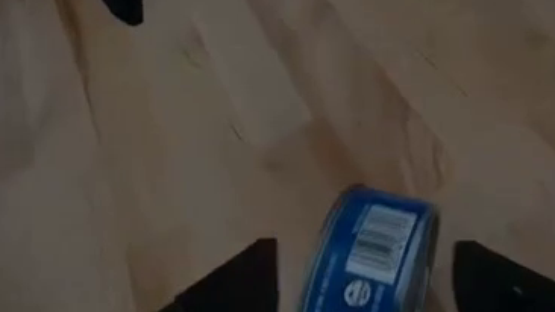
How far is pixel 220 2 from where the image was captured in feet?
1.237

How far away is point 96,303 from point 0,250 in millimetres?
84

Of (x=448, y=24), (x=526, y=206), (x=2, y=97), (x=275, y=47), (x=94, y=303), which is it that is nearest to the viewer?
(x=526, y=206)

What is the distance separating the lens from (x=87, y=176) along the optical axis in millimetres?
326

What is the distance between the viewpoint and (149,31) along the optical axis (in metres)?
0.384

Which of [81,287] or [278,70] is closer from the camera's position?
[81,287]

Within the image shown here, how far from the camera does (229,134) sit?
1.014 ft

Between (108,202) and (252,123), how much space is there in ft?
0.328

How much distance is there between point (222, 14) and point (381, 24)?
0.394 ft

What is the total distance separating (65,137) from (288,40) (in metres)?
0.165

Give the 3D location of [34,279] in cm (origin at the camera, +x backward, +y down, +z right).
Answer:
(-29.7, 7.2, -14.1)

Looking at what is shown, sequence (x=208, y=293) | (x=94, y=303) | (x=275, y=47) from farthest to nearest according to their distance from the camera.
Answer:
(x=275, y=47) > (x=94, y=303) > (x=208, y=293)

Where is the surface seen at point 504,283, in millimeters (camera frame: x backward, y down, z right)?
(-78, 21, 38)

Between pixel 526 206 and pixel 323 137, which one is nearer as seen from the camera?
pixel 526 206

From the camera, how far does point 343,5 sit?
337 mm

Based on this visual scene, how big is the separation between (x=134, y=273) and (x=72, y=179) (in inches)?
3.48

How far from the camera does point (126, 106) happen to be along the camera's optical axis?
348 millimetres

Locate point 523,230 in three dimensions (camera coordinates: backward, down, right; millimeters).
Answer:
(-223, 36, 118)

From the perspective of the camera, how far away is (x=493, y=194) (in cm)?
23.7

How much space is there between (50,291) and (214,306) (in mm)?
253

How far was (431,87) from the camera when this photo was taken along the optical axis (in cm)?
28.1

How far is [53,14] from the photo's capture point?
431 millimetres

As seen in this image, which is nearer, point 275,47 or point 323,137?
point 323,137
